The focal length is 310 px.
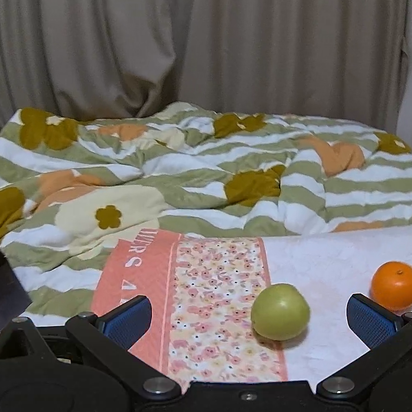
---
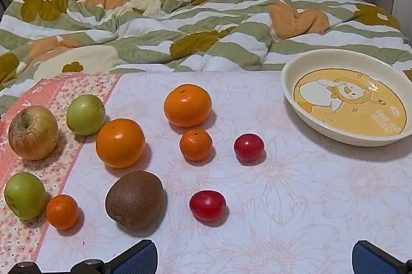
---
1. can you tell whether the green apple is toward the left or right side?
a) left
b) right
a
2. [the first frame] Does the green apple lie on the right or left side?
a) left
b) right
b
